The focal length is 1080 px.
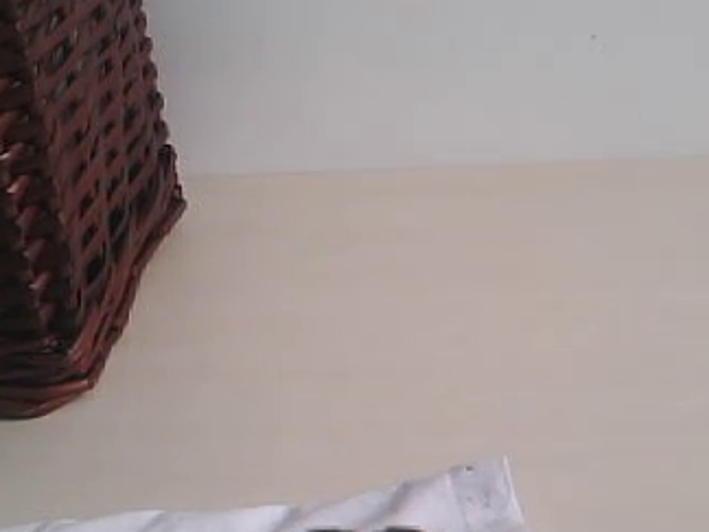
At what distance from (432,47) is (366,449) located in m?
0.28

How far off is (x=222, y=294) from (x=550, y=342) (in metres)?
0.17

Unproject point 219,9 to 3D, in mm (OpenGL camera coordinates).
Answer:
(-77, 147, -627)

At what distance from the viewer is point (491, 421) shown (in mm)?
445

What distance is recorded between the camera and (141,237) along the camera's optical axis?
565 mm

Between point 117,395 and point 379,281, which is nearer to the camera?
point 117,395

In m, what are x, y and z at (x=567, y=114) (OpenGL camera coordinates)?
(0.128, 0.090, -0.649)

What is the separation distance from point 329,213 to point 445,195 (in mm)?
70

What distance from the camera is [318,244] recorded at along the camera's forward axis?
1.943ft

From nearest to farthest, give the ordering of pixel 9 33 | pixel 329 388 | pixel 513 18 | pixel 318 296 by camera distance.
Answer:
pixel 9 33, pixel 329 388, pixel 318 296, pixel 513 18

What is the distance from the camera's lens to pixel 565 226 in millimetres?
593

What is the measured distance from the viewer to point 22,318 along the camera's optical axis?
1.517 feet

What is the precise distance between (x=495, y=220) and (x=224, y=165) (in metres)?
0.18

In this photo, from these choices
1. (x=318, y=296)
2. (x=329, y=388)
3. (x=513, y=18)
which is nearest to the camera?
(x=329, y=388)

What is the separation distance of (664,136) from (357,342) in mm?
264

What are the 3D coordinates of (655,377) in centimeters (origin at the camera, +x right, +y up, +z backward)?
(13.0, -4.8, -46.5)

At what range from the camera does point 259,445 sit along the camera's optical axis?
441 millimetres

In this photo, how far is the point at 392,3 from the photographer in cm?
62.0

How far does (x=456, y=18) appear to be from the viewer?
622mm

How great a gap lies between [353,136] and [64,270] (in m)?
0.24

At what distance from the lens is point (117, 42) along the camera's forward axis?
0.54 meters

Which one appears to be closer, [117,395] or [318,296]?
[117,395]

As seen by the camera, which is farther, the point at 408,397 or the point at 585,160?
the point at 585,160
